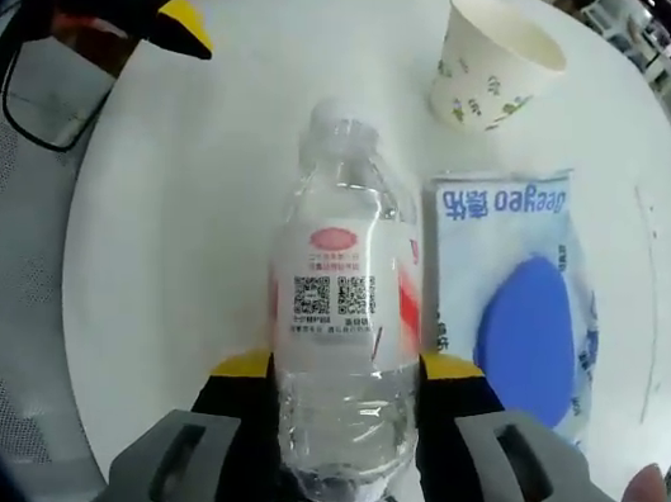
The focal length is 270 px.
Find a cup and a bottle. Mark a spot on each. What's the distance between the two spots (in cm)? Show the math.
Cup: pixel (499, 61), depth ~ 9.0 cm
Bottle: pixel (346, 302), depth ~ 7.8 cm
Offset in the image plane ~ 12.3 cm
Depth offset = 9.0 - 7.8 = 1.2 cm
Straight-line distance = sqrt(offset in the image plane**2 + depth offset**2) = sqrt(12.3**2 + 1.2**2) = 12.4 cm
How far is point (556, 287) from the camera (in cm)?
12.4
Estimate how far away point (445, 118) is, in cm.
15.4
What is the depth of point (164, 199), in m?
0.140
